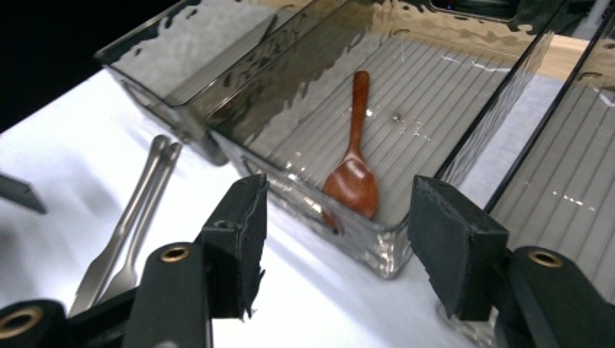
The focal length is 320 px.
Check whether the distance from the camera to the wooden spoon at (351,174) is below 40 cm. Yes
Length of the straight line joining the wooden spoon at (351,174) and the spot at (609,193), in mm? 170 mm
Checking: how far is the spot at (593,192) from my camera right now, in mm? 210 mm
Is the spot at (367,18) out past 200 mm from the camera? Yes
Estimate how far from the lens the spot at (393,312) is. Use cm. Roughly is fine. 19 cm
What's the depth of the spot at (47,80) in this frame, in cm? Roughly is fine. 54 cm
